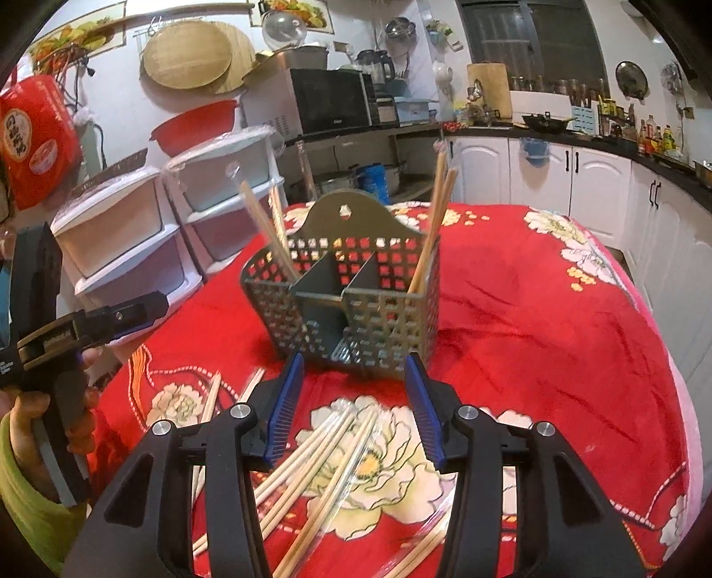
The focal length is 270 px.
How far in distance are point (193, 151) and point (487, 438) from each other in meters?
0.77

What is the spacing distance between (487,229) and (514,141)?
1298 millimetres

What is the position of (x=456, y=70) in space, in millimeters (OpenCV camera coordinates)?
(814, -1753, 1504)

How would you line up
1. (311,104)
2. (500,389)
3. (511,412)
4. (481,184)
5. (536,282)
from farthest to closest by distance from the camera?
(481,184) → (311,104) → (536,282) → (500,389) → (511,412)

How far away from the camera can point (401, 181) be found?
5.167 ft

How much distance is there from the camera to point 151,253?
1.832 ft

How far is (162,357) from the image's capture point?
337 millimetres

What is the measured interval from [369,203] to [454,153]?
166.0 centimetres

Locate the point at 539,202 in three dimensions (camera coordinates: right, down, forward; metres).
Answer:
(1.146, -0.554, 1.339)

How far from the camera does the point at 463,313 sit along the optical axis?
293 mm

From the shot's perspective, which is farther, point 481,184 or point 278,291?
point 481,184

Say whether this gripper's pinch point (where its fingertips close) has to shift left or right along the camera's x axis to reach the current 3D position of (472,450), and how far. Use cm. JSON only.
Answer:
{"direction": "right", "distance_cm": 3.0}

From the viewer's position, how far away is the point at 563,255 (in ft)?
1.15

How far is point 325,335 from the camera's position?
26.6 cm

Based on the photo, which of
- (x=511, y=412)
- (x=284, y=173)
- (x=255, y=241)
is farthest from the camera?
(x=284, y=173)

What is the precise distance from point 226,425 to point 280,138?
894 mm

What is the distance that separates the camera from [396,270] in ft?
0.84

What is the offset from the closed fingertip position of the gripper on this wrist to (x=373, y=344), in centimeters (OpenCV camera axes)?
(1.6, 0.8, 10.0)

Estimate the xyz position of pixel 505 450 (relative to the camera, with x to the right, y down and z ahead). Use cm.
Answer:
(4.4, 4.6, 6.1)

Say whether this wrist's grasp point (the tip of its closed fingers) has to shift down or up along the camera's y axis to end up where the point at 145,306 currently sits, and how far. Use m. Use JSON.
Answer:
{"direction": "up", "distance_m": 0.026}

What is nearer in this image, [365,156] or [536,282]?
[536,282]

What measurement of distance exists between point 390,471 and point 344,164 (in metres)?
1.51

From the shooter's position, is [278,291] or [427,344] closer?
[427,344]

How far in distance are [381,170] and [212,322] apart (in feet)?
3.19

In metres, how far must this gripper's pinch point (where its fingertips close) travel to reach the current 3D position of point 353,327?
0.10

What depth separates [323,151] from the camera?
1.29 metres

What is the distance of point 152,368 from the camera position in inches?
12.40
